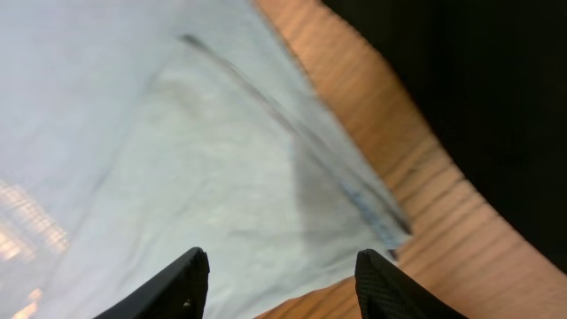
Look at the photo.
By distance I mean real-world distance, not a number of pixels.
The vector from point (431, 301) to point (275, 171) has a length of 13.0 cm.
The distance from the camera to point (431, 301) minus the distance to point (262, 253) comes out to -14.7 cm.
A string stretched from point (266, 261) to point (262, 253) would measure 0.7 cm.
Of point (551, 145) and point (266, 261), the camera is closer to point (551, 145).
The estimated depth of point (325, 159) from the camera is 17.3 cm.
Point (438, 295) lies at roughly 18.6 cm from the camera.
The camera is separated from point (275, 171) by 18.3 cm.
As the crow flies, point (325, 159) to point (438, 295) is 11.7 cm.
